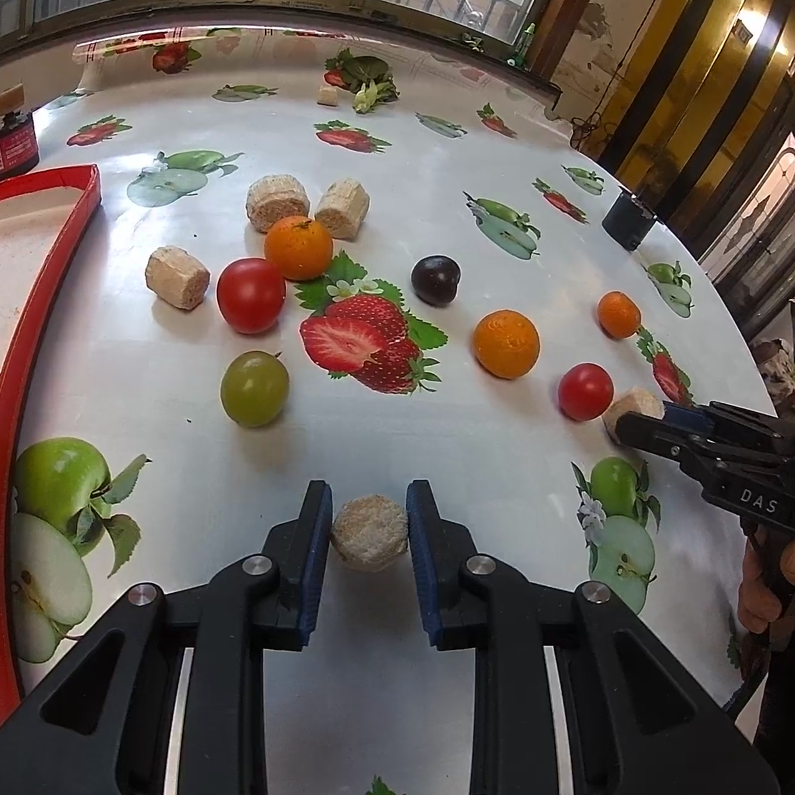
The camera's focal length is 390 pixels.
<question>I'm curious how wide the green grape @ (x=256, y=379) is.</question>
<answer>24 millimeters</answer>
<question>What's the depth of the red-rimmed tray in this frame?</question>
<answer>173 millimeters</answer>
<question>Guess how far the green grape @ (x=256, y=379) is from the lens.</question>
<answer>131 millimeters</answer>
